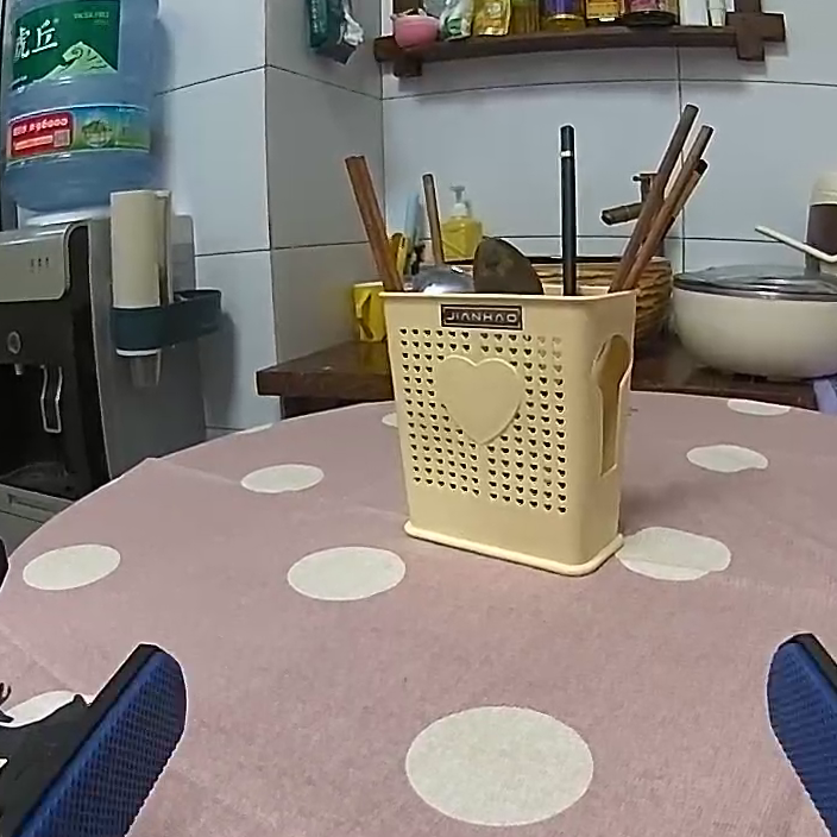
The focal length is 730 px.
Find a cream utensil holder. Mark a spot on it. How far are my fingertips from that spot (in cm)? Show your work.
Where the fingertips would meet: at (484, 638), depth ≈ 12.9 cm
Cream utensil holder: at (515, 390), depth ≈ 39.6 cm
Ahead = object depth - fingertip depth = 39.6 - 12.9 = 26.7 cm
Right of the fingertips ≈ 1.9 cm
Down from the fingertips ≈ -6.2 cm
Straight-line distance = √(ahead² + right² + down²) = √(26.7² + 1.9² + (-6.2)²) = 27.5 cm
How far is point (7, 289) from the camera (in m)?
0.924
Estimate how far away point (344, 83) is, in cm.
124.1
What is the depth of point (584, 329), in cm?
36.4
